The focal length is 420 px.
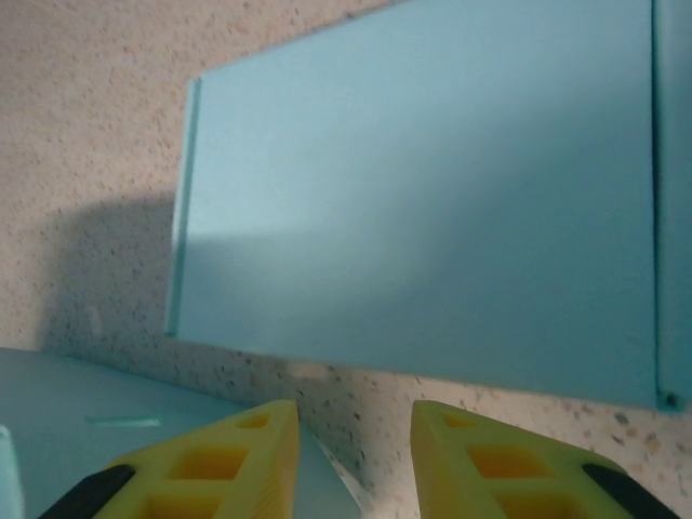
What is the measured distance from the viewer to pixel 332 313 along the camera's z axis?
0.116 meters

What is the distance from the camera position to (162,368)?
215mm

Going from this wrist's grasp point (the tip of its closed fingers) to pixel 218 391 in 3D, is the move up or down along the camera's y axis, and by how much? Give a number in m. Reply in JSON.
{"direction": "down", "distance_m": 0.024}

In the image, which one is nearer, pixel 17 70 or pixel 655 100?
pixel 655 100

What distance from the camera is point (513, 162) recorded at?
3.76 inches

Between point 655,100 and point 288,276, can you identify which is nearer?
point 655,100

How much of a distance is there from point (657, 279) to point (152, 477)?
3.67 inches

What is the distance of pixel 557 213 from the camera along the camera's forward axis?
3.51 inches

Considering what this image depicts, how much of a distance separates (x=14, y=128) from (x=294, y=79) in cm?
35.4

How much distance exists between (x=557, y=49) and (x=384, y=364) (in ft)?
0.273

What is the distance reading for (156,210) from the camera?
235 millimetres

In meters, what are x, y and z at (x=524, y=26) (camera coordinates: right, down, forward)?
(0.041, -0.055, 0.098)

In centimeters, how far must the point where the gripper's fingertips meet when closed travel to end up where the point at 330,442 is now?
7.4

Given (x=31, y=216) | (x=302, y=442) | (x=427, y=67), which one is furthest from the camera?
(x=31, y=216)

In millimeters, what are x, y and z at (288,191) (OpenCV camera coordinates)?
(-18, -22, 130)

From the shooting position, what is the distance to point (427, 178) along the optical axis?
0.106 m

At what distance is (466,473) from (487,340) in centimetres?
3.8

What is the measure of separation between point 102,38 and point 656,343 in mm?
361

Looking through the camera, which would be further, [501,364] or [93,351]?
[93,351]

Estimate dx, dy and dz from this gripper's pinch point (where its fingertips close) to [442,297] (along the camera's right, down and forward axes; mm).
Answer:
(21, -27, 7)

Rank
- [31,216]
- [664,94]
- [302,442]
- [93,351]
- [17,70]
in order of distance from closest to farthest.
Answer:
1. [664,94]
2. [302,442]
3. [93,351]
4. [31,216]
5. [17,70]

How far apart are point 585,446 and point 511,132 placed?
88mm

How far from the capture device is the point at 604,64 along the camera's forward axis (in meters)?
0.088

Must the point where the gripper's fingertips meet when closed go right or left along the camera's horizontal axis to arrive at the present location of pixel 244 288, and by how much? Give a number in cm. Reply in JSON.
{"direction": "left", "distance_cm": 3.4}

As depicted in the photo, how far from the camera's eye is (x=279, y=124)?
13.5 centimetres

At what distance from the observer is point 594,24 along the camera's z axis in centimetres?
9.0

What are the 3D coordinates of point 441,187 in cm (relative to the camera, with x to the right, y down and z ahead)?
(2.3, -1.9, 10.4)
